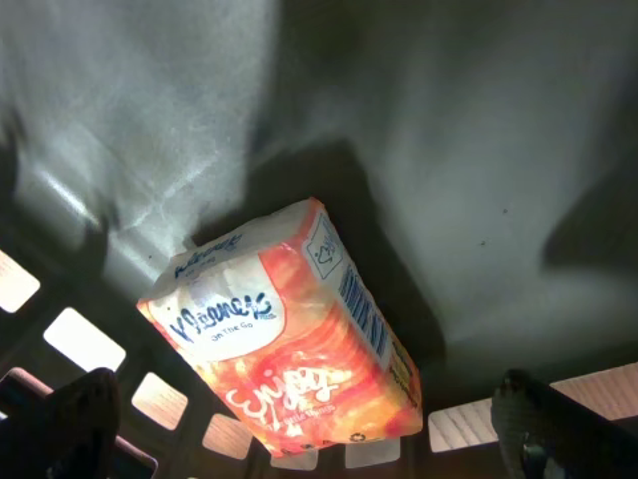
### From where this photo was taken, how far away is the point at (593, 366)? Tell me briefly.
In camera coordinates, the point at (593, 366) has a depth of 11.8cm.

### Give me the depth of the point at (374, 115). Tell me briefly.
Relative to the camera, the point at (374, 115) sits at a depth of 10.3cm.

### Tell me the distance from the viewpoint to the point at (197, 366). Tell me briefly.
The point at (197, 366) appears at a camera distance of 12.1cm.

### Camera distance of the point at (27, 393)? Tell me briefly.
The point at (27, 393) has a depth from the camera of 11.8cm.

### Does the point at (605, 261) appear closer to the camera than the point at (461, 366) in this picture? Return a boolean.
true

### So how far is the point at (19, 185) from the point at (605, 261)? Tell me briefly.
Straight-line distance, the point at (19, 185) to the point at (605, 261): 16.7cm.

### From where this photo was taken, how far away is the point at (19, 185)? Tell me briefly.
From the lens, the point at (19, 185) is about 12.9cm away.

